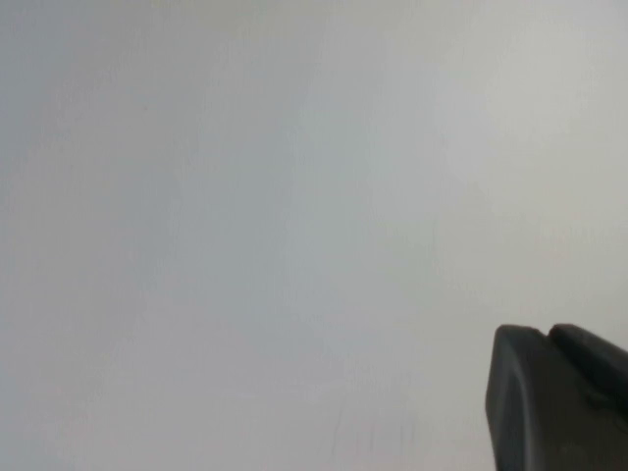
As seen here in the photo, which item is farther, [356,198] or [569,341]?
[356,198]

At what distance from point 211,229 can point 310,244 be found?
73 millimetres

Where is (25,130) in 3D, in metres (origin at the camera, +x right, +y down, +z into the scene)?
(-0.206, -0.085, 0.434)

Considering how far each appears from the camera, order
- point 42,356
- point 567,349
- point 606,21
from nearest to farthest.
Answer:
point 567,349, point 606,21, point 42,356

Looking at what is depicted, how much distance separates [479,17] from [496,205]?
12.7 centimetres

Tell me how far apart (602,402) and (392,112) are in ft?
1.144

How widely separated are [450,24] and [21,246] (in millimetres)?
344

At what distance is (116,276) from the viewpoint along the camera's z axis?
438 millimetres

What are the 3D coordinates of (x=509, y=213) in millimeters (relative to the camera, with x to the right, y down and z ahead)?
(136, -24, 410)

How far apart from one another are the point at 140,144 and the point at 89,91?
0.052m

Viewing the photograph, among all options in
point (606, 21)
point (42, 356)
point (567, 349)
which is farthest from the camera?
point (42, 356)

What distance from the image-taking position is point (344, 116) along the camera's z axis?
0.417 metres

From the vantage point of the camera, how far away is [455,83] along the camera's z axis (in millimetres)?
408

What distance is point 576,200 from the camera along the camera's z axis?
1.332 feet

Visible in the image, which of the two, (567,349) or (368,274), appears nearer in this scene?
(567,349)

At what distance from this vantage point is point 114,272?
438 mm

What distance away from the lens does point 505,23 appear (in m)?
0.403

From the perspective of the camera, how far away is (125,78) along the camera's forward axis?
0.424m

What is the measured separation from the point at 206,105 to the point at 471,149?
18.7 centimetres

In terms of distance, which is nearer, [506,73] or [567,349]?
[567,349]

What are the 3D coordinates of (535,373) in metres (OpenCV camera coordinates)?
(0.034, 0.019, 0.092)

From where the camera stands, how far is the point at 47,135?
17.03 inches

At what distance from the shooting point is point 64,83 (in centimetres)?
42.8
